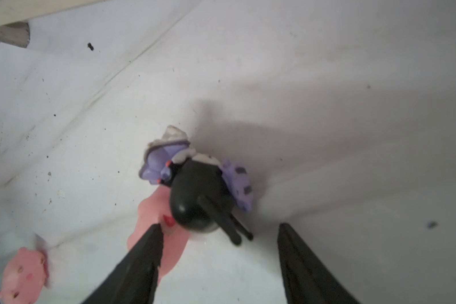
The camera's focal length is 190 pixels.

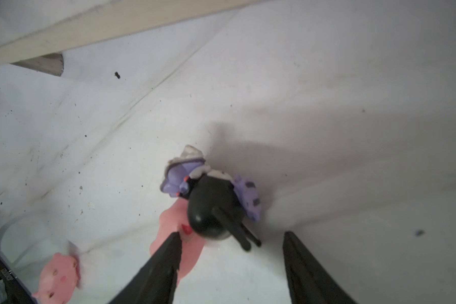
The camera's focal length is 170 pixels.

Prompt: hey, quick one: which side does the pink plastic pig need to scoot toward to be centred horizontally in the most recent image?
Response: right

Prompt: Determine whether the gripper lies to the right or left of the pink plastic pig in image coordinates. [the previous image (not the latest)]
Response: right

